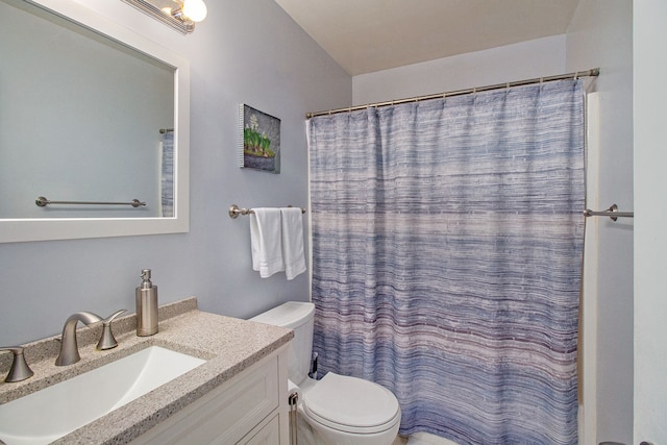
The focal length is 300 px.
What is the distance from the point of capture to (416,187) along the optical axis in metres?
1.72

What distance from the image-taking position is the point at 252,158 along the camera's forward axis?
1.51 meters

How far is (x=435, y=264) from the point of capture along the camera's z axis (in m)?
1.69

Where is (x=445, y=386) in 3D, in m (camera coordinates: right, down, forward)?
(0.63, 0.92, 1.67)

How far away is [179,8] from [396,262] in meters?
1.54

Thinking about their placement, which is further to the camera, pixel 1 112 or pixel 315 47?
pixel 315 47

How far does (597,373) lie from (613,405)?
9.1 inches

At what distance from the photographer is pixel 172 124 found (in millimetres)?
1140

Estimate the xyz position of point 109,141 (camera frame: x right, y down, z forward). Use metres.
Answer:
(-0.73, -0.27, 0.97)

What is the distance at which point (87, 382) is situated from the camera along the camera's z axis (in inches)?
30.9

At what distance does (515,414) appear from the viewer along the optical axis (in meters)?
1.54

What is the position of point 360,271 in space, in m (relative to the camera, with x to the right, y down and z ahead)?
(0.17, 0.31, 1.86)

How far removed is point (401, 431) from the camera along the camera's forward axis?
1.74 m

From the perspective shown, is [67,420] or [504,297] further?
[504,297]

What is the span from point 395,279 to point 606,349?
95 cm

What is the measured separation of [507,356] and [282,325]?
3.85 feet

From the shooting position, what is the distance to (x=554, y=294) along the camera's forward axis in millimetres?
1437

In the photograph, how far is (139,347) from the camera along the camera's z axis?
91cm

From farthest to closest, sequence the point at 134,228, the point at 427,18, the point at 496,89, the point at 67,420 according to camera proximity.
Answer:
the point at 427,18, the point at 496,89, the point at 134,228, the point at 67,420

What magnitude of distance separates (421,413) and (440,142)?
1564 mm

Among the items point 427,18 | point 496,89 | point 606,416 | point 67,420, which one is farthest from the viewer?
point 427,18

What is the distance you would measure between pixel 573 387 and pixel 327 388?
1171 millimetres
